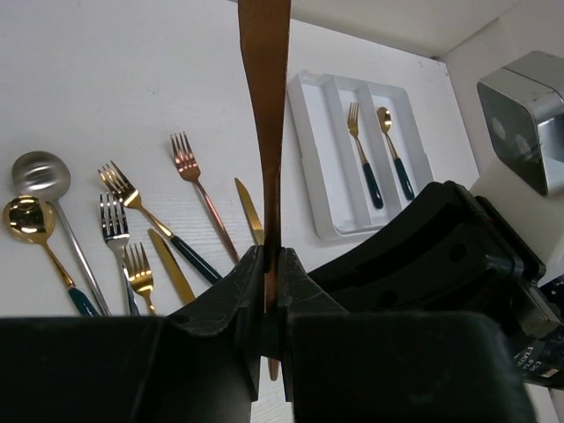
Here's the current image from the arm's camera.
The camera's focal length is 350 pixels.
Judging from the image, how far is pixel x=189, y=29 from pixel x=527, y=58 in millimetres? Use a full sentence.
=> The estimated distance from pixel x=527, y=58 to pixel x=189, y=29 is 479 millimeters.
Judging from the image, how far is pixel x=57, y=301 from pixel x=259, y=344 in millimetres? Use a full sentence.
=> The estimated distance from pixel x=259, y=344 to pixel x=57, y=301 is 316 millimeters.
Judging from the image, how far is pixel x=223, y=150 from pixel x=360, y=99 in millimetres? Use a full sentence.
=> The estimated distance from pixel x=360, y=99 to pixel x=223, y=150 is 304 millimeters.
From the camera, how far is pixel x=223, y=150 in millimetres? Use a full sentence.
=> Pixel x=223, y=150 sits 473 millimeters from the camera.
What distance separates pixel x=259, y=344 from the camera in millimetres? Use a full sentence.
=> By my estimate, pixel x=259, y=344 is 108 millimeters from the camera.
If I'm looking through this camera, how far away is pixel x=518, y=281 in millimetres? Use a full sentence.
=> The camera sees pixel x=518, y=281 at a depth of 124 millimeters.
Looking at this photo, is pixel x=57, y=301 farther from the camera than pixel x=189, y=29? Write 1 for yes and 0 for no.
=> 0
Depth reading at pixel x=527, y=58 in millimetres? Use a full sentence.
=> From where the picture was taken, pixel x=527, y=58 is about 127 millimeters away.
